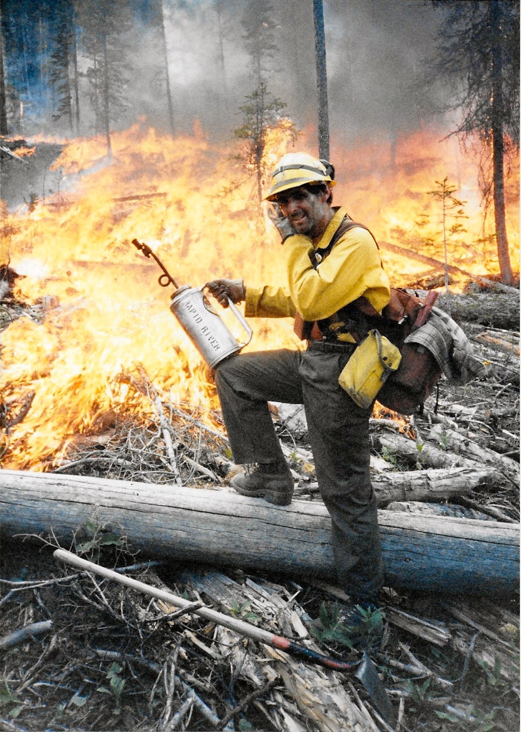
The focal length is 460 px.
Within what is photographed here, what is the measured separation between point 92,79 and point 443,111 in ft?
15.3

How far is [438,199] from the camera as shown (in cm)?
715

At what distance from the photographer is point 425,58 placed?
19.4 ft

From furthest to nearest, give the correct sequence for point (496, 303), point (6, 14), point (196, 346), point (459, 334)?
point (496, 303) → point (6, 14) → point (196, 346) → point (459, 334)

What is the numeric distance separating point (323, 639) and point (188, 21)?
605 centimetres

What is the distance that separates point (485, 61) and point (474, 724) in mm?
7020

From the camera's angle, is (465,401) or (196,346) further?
(465,401)

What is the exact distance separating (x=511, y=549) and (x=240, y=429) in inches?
66.4

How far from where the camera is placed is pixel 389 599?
271cm

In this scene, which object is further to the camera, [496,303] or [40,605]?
[496,303]

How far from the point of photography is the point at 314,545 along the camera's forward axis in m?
2.69

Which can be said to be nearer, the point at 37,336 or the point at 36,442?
the point at 36,442

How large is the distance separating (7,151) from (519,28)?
627cm

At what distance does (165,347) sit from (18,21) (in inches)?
153

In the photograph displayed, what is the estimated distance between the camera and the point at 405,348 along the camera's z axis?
241 cm

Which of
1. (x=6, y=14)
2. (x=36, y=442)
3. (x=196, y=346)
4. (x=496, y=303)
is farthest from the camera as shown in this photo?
(x=496, y=303)

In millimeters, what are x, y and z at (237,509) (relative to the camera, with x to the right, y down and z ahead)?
(-141, 871, 2807)

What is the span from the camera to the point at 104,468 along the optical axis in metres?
3.80

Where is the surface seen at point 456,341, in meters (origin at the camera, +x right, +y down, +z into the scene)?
(1.01, -0.13, 2.39)

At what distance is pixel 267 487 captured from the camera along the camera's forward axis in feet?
9.45

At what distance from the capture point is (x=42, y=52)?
5.21 m

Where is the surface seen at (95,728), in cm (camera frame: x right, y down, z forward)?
(-78, 172, 220)

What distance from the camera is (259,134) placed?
571 cm
